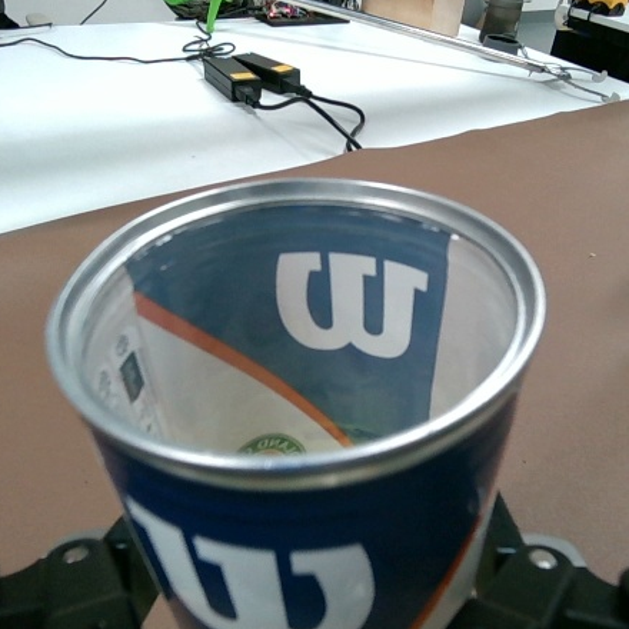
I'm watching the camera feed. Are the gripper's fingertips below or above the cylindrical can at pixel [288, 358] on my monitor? below
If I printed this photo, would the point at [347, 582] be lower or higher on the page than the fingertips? lower
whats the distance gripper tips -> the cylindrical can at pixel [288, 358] 51 mm
